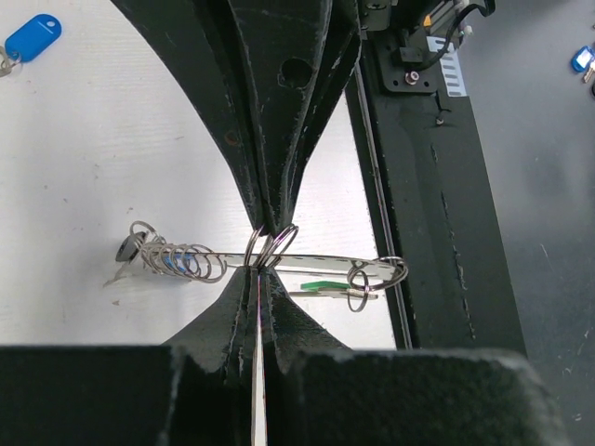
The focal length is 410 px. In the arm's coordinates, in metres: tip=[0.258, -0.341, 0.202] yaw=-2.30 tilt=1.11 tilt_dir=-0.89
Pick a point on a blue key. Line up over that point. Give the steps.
Blue key: pixel (37, 32)
Going straight down, the gripper lands at: (194, 295)
Offset right in the image ≈ -0.131 m
Offset up in the image ≈ 0.199 m
Image right, in the arm's axes = (cos(yaw), sin(yaw)) = (cos(-2.30), sin(-2.30)) = (-0.666, -0.746)
Image up, in the arm's axes = (-sin(yaw), cos(yaw)) = (0.746, -0.666)
Move = offset right × image right + offset up × image up = -0.131 × (-0.666, -0.746) + 0.199 × (0.746, -0.666) = (0.236, -0.035) m
New position = tip + move = (0.258, -0.341) + (0.236, -0.035) = (0.494, -0.376) m
Distance to move = √(0.236² + (-0.035)²) = 0.239 m
Lined up before moving (within 0.02 m)? 0.239 ≥ 0.02, so no
